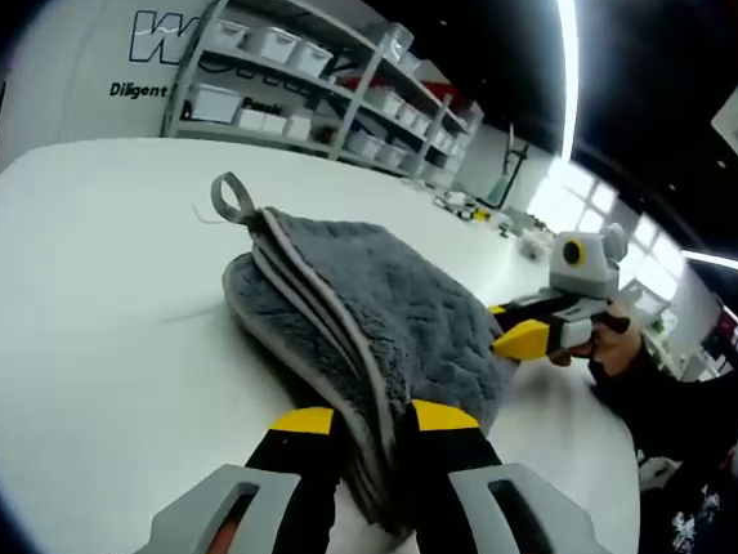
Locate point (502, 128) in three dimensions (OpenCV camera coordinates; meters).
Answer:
(2.831, -3.174, 4.678)

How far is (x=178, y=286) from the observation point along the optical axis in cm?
16.2

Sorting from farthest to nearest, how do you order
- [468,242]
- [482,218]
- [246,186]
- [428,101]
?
1. [428,101]
2. [482,218]
3. [468,242]
4. [246,186]

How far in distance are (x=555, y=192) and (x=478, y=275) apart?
19.164 ft

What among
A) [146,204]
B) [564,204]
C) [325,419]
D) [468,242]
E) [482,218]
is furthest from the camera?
[564,204]

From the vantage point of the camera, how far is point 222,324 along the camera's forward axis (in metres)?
0.155

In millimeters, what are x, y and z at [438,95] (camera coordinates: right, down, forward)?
(1171, -3070, 3791)

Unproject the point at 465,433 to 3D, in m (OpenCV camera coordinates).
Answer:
(0.033, 0.053, 0.078)

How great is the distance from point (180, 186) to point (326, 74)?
2.795 m

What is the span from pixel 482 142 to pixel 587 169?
2459mm

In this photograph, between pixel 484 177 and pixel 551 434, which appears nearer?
pixel 551 434

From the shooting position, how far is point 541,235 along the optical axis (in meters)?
1.035

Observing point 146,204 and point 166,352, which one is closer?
point 166,352

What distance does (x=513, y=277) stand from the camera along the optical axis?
23.23 inches

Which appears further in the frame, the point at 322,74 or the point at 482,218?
the point at 322,74

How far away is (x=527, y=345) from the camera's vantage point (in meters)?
0.171

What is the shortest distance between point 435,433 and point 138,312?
177 millimetres

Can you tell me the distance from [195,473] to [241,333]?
0.095m

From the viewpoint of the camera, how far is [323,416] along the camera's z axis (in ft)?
0.311

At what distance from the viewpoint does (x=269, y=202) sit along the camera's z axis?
0.372 metres

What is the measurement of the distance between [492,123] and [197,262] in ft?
20.682

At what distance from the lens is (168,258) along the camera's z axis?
7.09 inches

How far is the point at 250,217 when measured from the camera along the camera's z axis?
14.9cm
